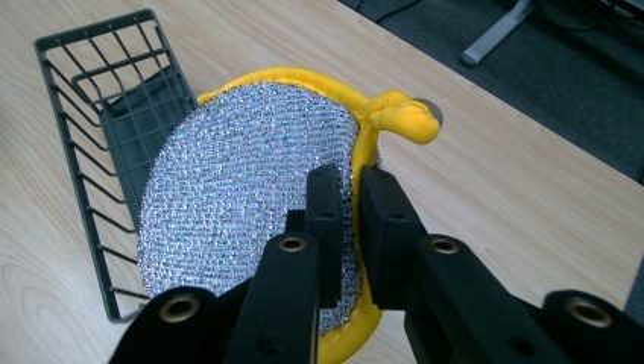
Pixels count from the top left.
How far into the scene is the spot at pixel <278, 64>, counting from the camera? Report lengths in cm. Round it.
39 cm.
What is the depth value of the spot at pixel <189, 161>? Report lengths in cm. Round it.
Looks like 12 cm.
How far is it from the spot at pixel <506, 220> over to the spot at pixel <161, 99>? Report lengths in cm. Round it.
Roughly 36 cm.
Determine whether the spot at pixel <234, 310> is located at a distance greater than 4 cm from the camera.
yep
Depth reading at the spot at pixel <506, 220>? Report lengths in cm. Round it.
Roughly 32 cm.
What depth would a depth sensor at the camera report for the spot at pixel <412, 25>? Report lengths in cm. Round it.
The camera is 135 cm from the spot at pixel <412, 25>.
